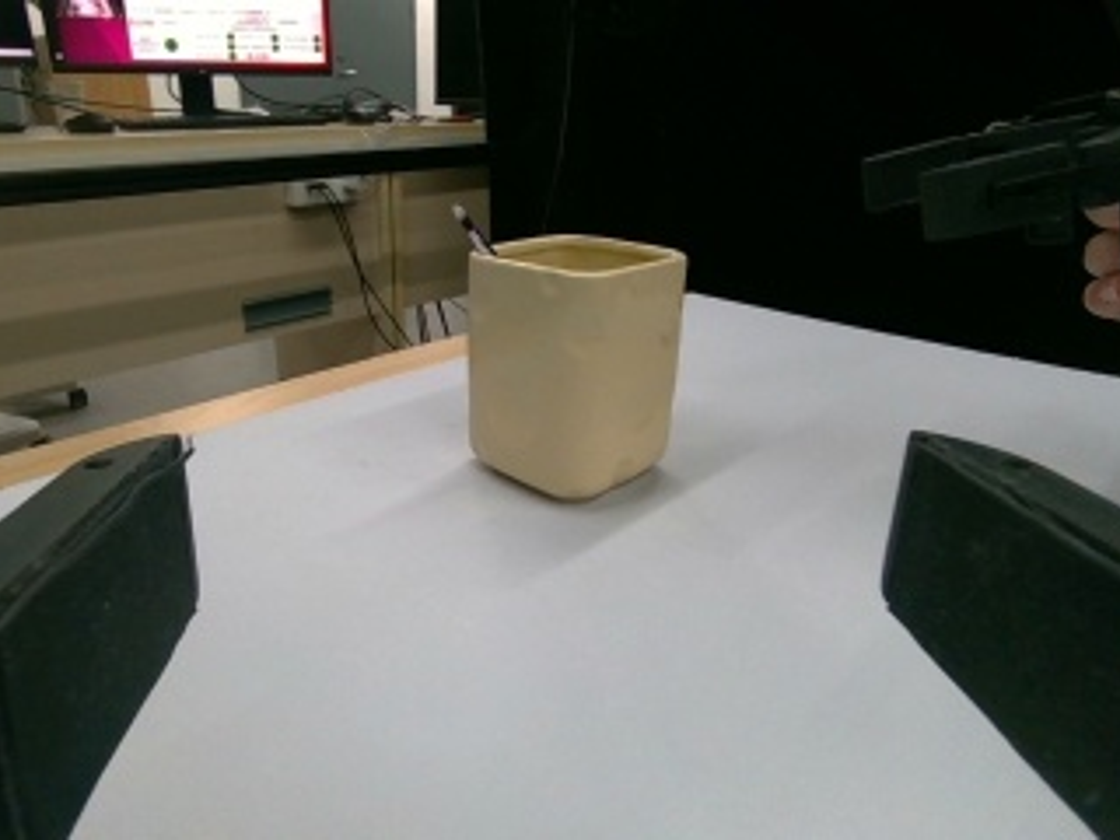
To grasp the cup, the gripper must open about 9.7 cm.
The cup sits 31.2 cm from the camera.
